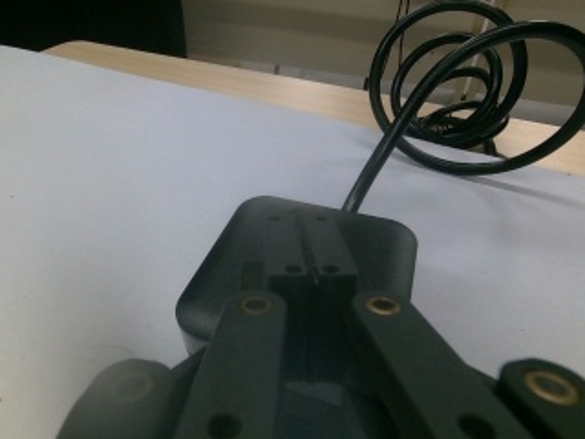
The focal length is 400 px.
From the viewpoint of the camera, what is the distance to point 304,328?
0.263ft

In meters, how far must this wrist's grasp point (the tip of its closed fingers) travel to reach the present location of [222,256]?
0.02

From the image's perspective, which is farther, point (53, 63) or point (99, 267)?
point (53, 63)

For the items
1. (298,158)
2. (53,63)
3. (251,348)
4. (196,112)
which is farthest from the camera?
(53,63)

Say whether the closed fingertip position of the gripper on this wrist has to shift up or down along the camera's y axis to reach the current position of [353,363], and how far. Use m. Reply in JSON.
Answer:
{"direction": "down", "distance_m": 0.020}

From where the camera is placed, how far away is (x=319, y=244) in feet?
0.30

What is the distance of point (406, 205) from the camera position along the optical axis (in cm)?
22.7

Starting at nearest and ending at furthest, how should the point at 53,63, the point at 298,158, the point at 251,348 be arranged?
the point at 251,348 < the point at 298,158 < the point at 53,63

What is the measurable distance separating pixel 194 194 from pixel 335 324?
0.17m

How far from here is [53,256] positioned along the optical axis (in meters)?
0.20

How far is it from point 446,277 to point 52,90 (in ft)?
1.22

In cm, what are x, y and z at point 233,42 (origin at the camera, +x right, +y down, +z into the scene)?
(-23.7, -70.2, 156.0)

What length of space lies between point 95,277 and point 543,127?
34.8 centimetres

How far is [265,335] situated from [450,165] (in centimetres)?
21.6

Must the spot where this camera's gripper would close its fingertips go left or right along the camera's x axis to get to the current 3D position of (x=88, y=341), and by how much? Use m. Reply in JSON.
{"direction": "left", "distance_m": 0.085}

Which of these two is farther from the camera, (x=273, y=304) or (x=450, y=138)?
(x=450, y=138)

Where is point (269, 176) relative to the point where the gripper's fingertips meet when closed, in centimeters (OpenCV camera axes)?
(-1.4, -3.3, 13.6)

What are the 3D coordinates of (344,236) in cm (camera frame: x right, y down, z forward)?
(1.6, 0.5, 12.5)

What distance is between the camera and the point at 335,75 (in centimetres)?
146.3

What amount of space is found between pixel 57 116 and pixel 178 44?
0.95 meters

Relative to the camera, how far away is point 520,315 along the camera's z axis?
17.4cm

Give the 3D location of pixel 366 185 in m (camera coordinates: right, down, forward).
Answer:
(0.034, -0.016, 0.188)

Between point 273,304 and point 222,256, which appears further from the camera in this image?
point 222,256

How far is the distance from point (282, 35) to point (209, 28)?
1.069 ft

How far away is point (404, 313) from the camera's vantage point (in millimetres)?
68

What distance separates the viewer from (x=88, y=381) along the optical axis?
0.15 meters

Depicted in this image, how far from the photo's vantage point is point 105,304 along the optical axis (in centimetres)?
17.5
